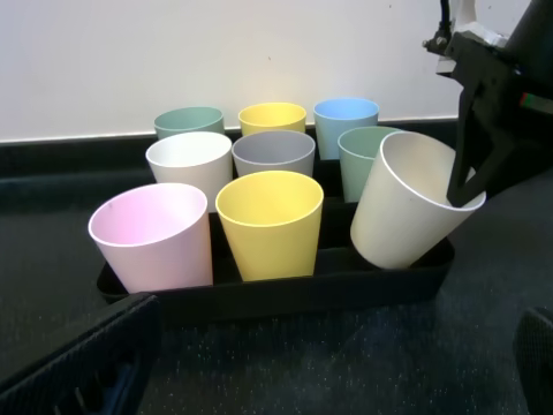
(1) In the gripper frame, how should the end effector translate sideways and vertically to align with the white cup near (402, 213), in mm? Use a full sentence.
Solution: The in-plane displacement from the gripper axis to the white cup near (402, 213) amounts to 44 mm to the right and 36 mm down.
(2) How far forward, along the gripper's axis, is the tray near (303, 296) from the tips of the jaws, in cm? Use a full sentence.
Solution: Moving straight along its axis, the tool tip reaches the level of the tray near (303, 296) after 14.1 cm.
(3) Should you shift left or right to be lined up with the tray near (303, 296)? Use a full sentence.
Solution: Horizontally, the tray near (303, 296) is offset from the gripper to the left.
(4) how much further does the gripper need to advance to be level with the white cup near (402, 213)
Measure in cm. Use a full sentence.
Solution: The approach-axis offset between the TCP and the white cup near (402, 213) is 14.6 cm.
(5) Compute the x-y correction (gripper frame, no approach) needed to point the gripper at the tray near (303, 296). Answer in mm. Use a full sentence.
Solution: The sideways and vertical offset from the gripper's axis to the tray near (303, 296) is 21 mm to the left and 103 mm down.
